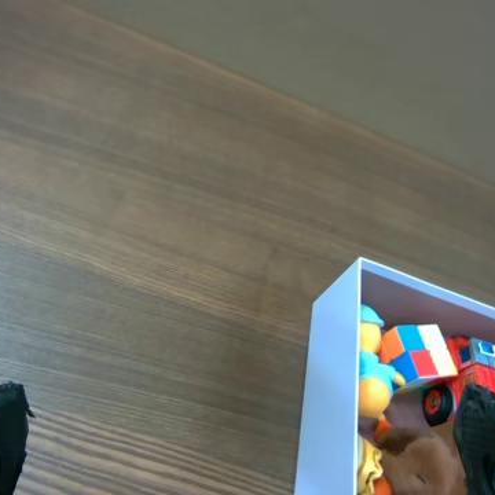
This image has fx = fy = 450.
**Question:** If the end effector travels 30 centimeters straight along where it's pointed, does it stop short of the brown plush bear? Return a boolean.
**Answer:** False

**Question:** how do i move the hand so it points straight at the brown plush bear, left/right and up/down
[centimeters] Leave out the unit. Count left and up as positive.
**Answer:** -13.2, -21.5

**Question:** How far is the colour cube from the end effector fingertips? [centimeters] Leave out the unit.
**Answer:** 34.5

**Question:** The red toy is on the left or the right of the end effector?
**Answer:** right

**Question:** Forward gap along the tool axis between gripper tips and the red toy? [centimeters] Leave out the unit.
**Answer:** 24.4

